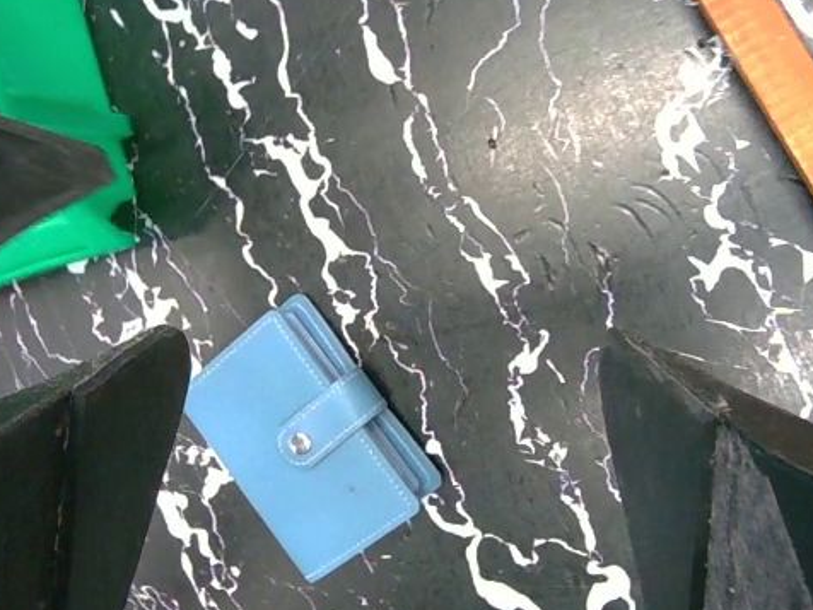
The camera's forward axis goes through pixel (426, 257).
Where does the wallet lie, in cm, relative to the point between the gripper's closed fingertips? Use camera axes x right, y down, z forward.
=> (-3.2, 7.2, 16.2)
